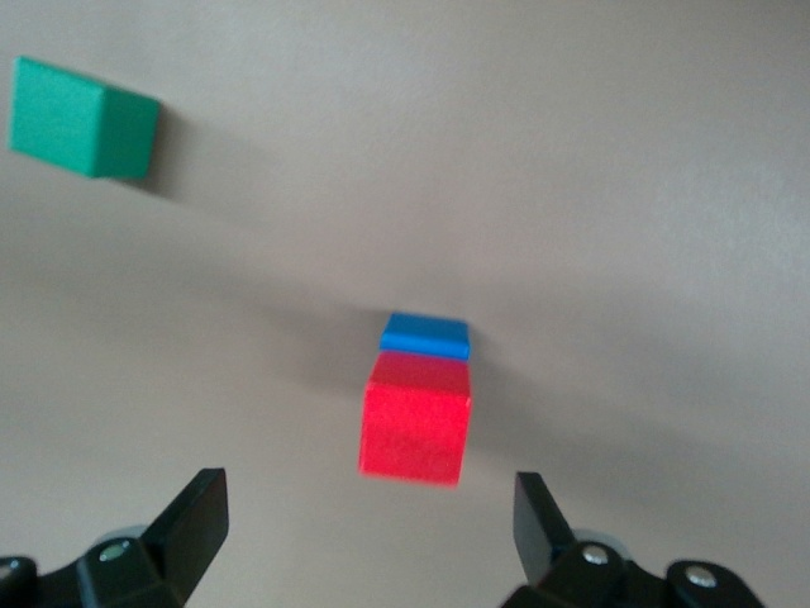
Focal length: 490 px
Prompt: Give your best guess for how wide the red block seen at (x=415, y=426) is.
Response: 4.8 centimetres

Prompt: I want the one farther from the camera, the blue block seen at (x=425, y=336) or the red block seen at (x=415, y=426).
Response: The blue block lies farther out.

Prompt: Judging from the image, how far is the blue block seen at (x=425, y=336) from the green cube seen at (x=84, y=120)?
Response: 21.4 centimetres

